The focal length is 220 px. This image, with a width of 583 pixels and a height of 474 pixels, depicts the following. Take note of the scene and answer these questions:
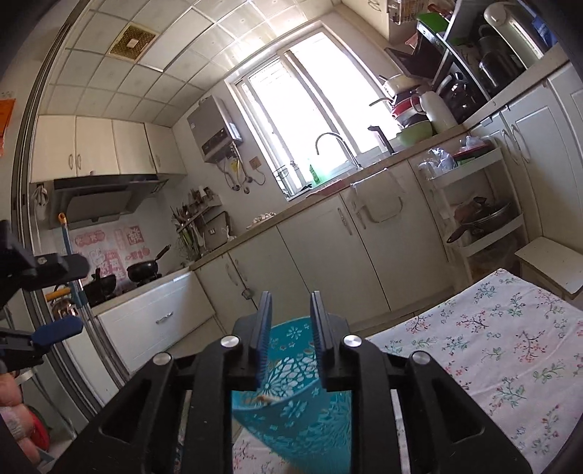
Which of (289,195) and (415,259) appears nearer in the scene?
(415,259)

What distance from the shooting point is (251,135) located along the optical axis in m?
1.667

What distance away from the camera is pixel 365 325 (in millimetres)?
1114

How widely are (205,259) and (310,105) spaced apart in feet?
4.646

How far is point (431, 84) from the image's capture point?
932mm

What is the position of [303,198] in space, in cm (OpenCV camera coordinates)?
(9.0, -34.8, 166.4)

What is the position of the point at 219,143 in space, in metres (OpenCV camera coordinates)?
(-0.576, -0.799, 1.591)

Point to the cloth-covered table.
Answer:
[502, 350]

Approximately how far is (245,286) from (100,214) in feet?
4.422

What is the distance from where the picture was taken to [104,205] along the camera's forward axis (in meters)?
1.254

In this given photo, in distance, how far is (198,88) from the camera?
5.258 ft

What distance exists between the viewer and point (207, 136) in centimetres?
160.9

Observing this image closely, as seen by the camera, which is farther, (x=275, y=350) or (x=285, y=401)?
(x=275, y=350)

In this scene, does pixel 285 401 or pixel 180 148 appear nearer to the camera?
pixel 285 401

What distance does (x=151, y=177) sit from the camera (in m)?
1.472

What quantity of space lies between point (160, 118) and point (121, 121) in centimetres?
45.0

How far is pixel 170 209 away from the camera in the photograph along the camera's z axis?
194.2 cm

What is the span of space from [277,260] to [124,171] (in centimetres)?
136.0
